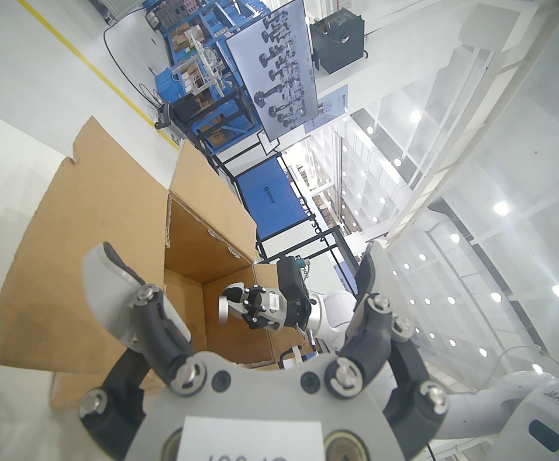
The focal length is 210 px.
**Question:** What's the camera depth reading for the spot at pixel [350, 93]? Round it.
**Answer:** approx. 3.3 m

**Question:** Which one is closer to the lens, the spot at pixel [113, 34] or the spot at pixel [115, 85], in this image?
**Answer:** the spot at pixel [115, 85]

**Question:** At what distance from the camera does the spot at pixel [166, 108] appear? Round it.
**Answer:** approx. 2.2 m

